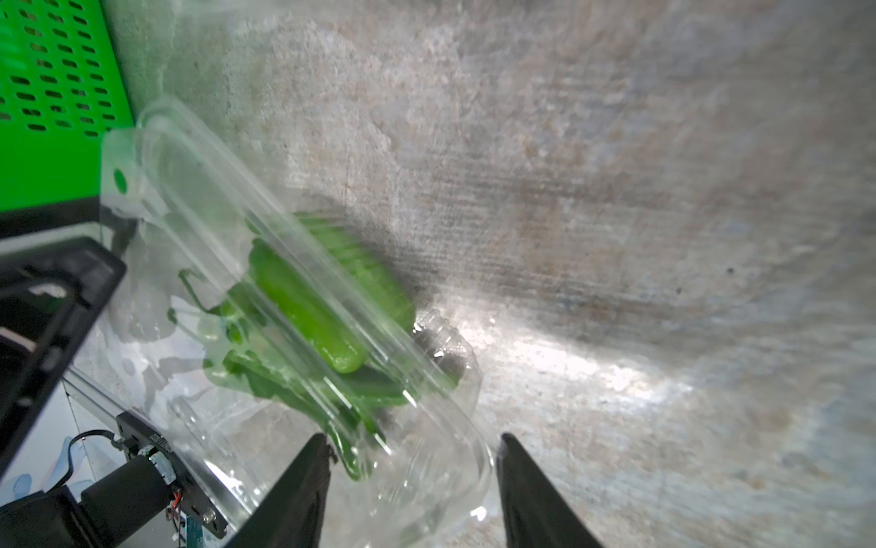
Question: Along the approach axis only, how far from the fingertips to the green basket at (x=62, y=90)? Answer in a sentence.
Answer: Along where the gripper points, the separation between its tips and the green basket is 14.1 centimeters.

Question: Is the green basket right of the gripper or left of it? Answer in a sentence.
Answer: Relative to my fingers, the green basket is on my left.

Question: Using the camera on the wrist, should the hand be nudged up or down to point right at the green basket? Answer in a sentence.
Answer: In the camera picture, the jaws need to travel toward the green basket by going up.

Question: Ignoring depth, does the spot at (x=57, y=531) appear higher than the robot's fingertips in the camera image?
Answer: No.

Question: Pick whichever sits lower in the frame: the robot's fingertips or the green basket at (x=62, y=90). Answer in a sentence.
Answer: In the frame, the robot's fingertips appear lower than the green basket at (x=62, y=90).

